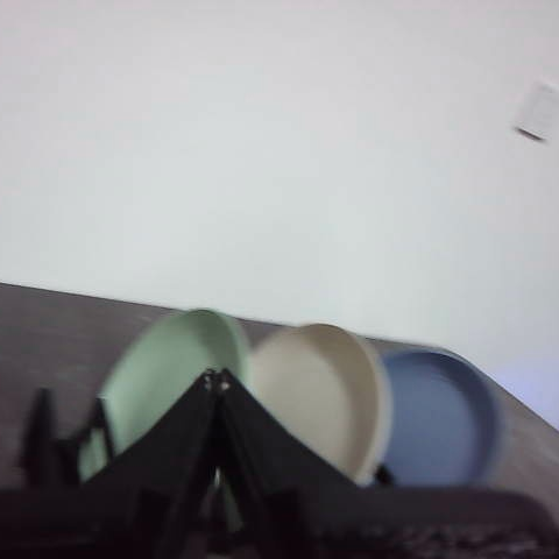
measured fingertip distance to the green plate @ [190, 342] ... 35.4 cm.
